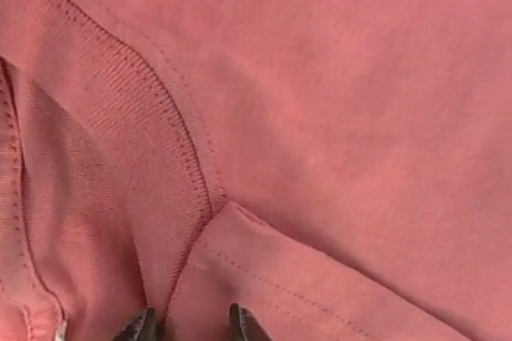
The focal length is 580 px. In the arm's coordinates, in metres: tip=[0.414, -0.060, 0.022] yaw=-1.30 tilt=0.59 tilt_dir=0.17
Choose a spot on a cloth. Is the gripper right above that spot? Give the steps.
Cloth: at (362, 122)
Spot straight below the gripper: (189, 317)
Gap right in the image ≈ 0.043 m
Gap up in the image ≈ 0.051 m
Image right, in the arm's axes = (cos(yaw), sin(yaw)) = (cos(-1.30), sin(-1.30)) = (0.267, -0.964)
Image up, in the arm's axes = (-sin(yaw), cos(yaw)) = (0.964, 0.267)
Move = gap right * image right + gap up * image up = 0.043 * (0.267, -0.964) + 0.051 * (0.964, 0.267) = (0.061, -0.028) m
Target = tip + move = (0.414, -0.060) + (0.061, -0.028) = (0.475, -0.088) m
Length of the move = sqrt(0.061^2 + (-0.028)^2) = 0.067 m
Lined up (within 0.02 m)? 0.067 >= 0.02, so no
